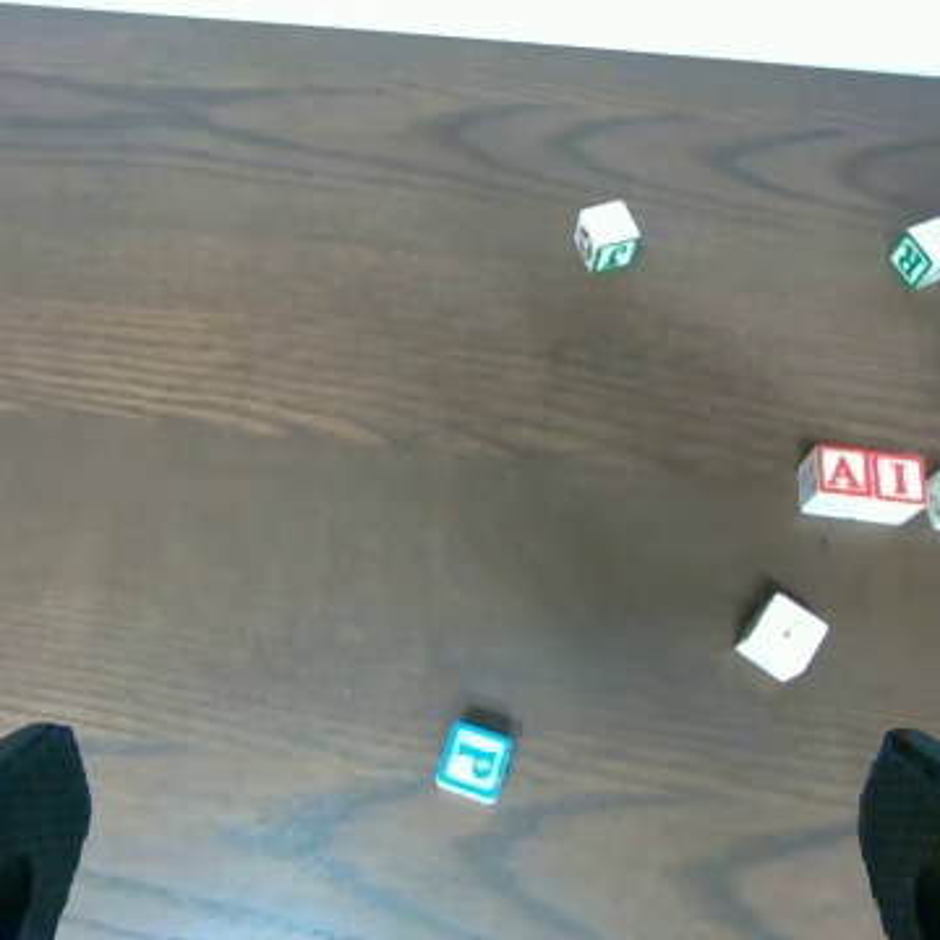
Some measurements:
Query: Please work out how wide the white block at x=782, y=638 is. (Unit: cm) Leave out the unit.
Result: 3.4
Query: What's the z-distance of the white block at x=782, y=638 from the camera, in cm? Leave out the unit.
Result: 43.0
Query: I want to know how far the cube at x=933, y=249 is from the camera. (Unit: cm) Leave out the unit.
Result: 53.1
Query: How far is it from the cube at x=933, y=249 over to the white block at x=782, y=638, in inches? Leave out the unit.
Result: 11.0
